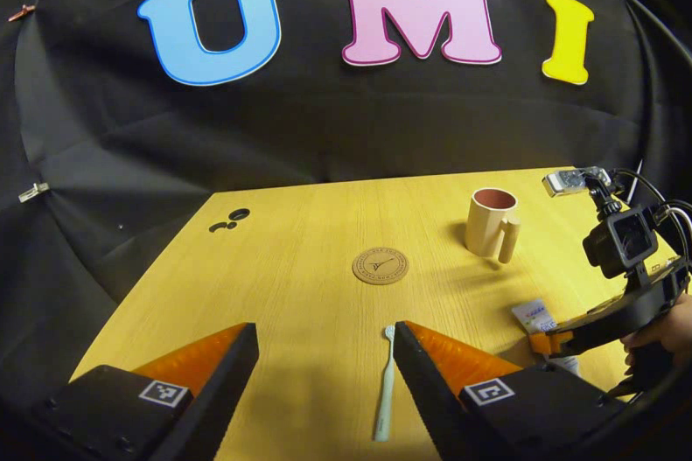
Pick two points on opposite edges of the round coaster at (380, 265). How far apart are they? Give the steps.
Real span ≈ 8.7 cm
Edge pixels: (352, 265), (408, 265)
Apparent span = 408 - 352 = 56 px
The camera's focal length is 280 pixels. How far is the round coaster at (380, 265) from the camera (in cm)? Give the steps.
Depth = focal length · real span / apparent span = 280 · 8.7 / 56 = 43.5 cm
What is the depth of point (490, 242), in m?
0.374
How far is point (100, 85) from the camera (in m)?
0.472
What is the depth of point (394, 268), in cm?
40.5
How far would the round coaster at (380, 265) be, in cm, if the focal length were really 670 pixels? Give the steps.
Depth = focal length · real span / apparent span = 670 · 8.7 / 56 = 104.1 cm
